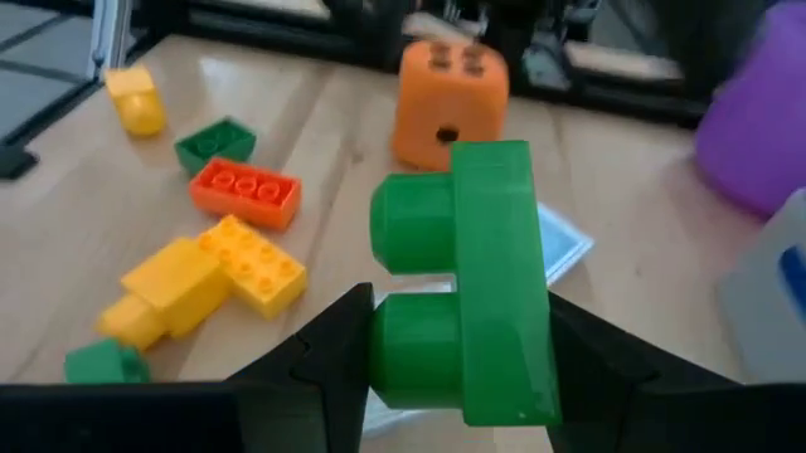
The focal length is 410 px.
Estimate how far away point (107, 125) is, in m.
0.322
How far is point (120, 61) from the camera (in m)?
0.371
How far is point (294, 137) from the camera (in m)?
0.342
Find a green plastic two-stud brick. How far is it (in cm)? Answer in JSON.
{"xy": [462, 351], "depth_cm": 8.2}
